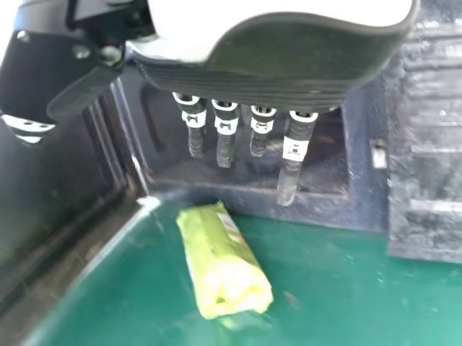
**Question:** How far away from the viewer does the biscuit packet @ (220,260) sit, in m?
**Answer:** About 0.185 meters from the camera.

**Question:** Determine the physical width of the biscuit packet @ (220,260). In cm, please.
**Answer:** roughly 5.4 centimeters

